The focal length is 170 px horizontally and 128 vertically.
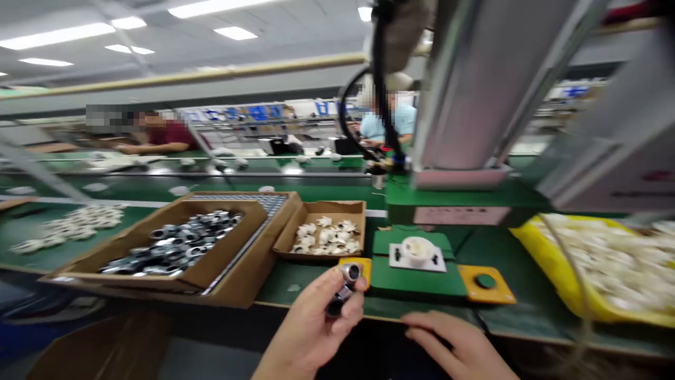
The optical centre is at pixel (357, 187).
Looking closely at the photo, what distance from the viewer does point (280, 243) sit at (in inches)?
15.81

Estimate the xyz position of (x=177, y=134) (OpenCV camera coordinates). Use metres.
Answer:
(-1.833, -0.712, 1.695)

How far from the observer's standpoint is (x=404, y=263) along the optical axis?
1.057 feet

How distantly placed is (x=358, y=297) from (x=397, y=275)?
0.163 meters

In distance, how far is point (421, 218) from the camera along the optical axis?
15.0 cm

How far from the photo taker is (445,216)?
14.5 centimetres

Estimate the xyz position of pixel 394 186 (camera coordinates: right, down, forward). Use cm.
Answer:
(3.7, 0.0, 16.2)

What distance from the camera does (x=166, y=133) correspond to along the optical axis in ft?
5.718

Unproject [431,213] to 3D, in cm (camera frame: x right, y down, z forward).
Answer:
(6.4, 3.0, 14.3)

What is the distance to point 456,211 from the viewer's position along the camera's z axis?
0.138 metres

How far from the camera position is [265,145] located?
1.246 metres

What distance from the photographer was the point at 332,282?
18.1cm

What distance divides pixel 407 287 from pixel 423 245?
0.102 metres

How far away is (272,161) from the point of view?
4.209 feet
